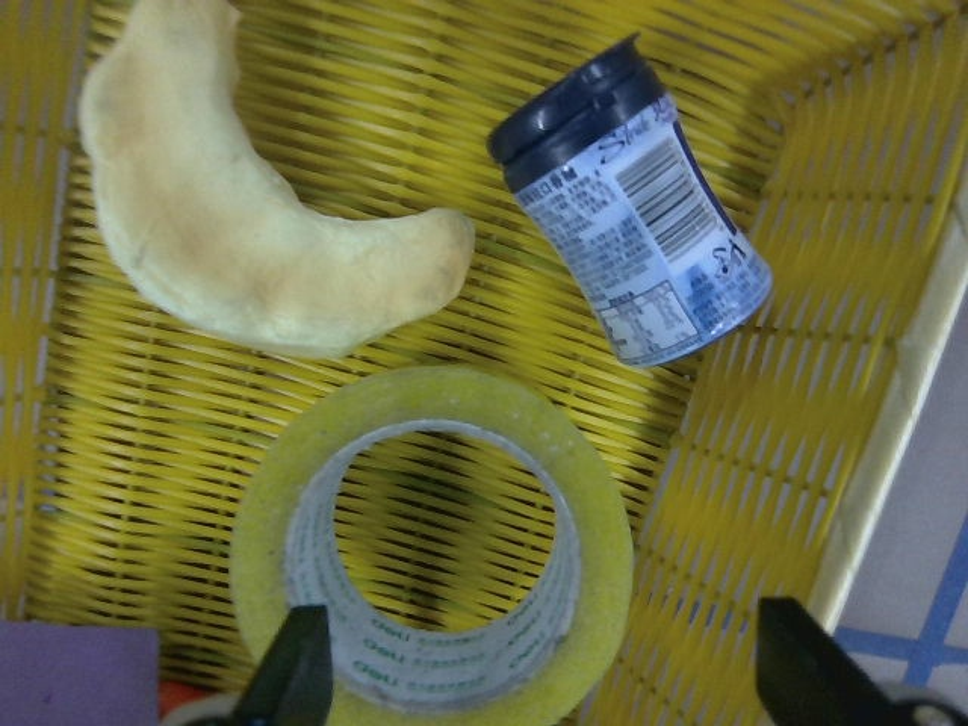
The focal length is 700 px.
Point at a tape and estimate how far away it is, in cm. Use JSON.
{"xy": [522, 669], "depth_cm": 19.8}
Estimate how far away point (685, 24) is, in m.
0.201
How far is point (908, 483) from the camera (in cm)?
24.8
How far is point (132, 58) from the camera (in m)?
0.182
